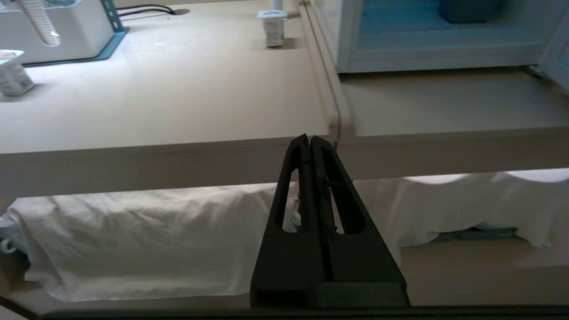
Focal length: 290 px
camera to the spot at pixel (23, 155) distance pls
Tell me briefly.
Approximately 40.2 cm.
Does the spot at pixel (186, 14) lie beyond 170 cm of the camera?
no
The spot at pixel (120, 258) is how far from the camera? Tell me briefly.
That's 76.0 cm.
Depth check: which is nearer the camera, the spot at pixel (215, 136) or the spot at pixel (404, 223)? Tell me briefly.
Should be the spot at pixel (215, 136).
Which is nearer to us in this shot, the spot at pixel (408, 59) or the spot at pixel (18, 255)? Tell me briefly.
The spot at pixel (408, 59) is in front.
What's the straight distance from the spot at pixel (186, 14) over to the spot at pixel (120, 258)? Tell me briefly.
Around 68.9 cm, point to point.
Estimate, in the real 3D scene, the distance from the spot at pixel (18, 255) to the spot at pixel (215, 136). Tell me briefly.
It's about 77.5 cm.
